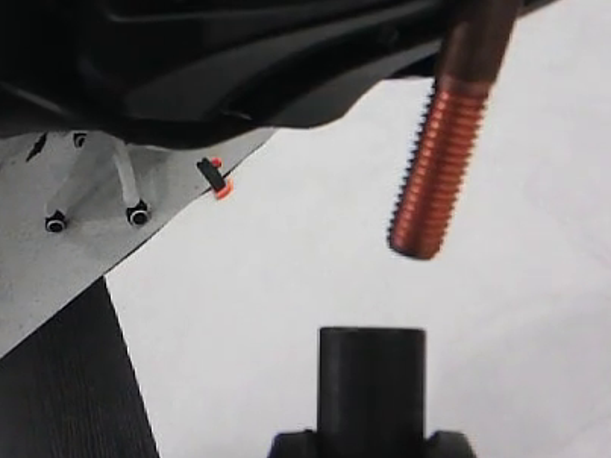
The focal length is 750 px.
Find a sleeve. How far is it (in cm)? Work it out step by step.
Pixel: (370, 370)
Endpoints: (317, 441), (425, 441)
Span in pixels = 425 - 317 = 108 px
Real span ≈ 1.6 cm
Distance from the camera = focal length · real span / span in pixels = 750 · 1.6 / 108 = 11.1 cm
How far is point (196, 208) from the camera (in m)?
0.67
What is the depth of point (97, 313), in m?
0.65
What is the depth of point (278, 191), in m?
0.62
